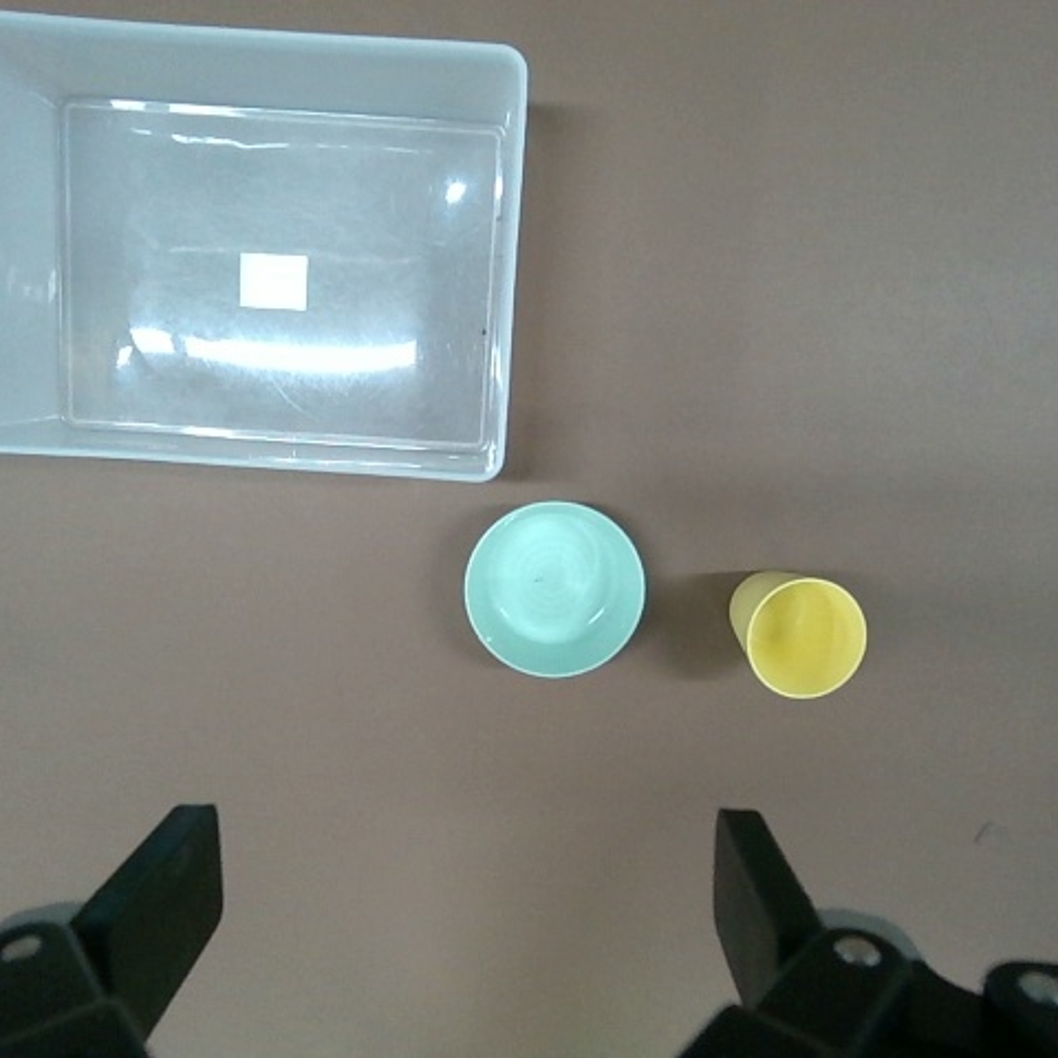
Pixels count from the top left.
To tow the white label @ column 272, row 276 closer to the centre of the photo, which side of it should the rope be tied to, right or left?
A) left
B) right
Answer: B
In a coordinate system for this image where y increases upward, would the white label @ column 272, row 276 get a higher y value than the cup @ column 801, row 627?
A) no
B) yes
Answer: B
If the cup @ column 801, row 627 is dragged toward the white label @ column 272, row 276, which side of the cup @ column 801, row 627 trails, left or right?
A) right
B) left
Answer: A
